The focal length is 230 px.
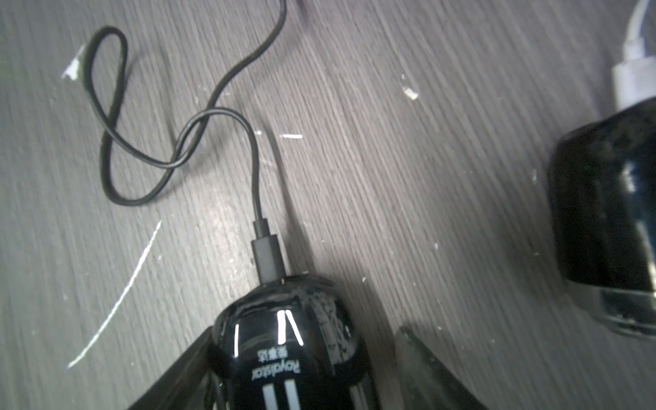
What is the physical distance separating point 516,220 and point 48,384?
227 mm

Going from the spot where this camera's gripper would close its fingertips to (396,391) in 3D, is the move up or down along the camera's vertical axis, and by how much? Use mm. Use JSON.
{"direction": "down", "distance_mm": 20}

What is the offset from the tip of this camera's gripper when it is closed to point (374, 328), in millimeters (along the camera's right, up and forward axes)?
(23, 3, 2)

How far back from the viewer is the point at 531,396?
0.292 ft

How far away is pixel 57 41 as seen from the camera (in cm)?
12.8

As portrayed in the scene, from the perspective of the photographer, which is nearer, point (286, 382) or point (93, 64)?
point (286, 382)

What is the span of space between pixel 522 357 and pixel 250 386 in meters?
0.103

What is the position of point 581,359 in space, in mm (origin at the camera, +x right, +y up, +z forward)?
(102, -55, 88)

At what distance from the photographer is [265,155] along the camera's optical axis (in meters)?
0.109

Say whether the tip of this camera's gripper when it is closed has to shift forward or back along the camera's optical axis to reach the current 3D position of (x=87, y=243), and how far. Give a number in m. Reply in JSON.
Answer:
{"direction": "forward", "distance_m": 0.021}

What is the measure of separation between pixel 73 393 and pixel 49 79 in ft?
0.504

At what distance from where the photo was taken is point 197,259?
0.109m

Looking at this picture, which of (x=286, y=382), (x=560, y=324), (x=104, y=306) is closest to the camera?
(x=286, y=382)

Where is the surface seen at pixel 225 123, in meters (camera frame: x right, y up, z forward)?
(-0.045, 0.038, 0.113)

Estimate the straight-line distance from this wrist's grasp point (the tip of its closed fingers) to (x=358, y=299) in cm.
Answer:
2.2

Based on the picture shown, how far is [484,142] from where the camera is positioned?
99mm

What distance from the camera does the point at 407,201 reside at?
0.330ft

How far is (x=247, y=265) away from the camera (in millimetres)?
105

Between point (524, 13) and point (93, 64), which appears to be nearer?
point (524, 13)

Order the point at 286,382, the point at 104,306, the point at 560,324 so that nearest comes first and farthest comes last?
the point at 286,382 < the point at 560,324 < the point at 104,306

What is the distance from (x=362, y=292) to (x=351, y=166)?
0.170 feet

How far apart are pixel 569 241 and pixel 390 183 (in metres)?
0.065

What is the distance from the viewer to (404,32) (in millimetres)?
107

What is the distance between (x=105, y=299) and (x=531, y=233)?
195mm

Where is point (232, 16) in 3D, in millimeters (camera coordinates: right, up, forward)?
(-44, 91, 118)

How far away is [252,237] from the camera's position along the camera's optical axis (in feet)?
0.349
